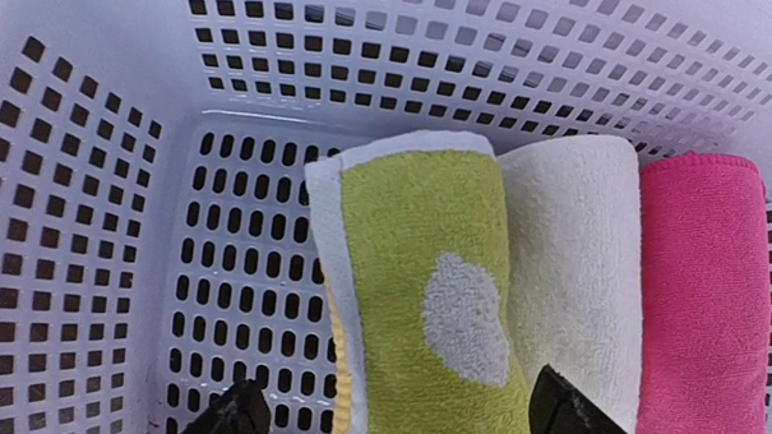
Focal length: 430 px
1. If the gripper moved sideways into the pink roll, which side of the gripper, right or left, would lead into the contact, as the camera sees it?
Right
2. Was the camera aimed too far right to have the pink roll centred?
No
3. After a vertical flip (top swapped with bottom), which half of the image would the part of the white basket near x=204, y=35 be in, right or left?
Left
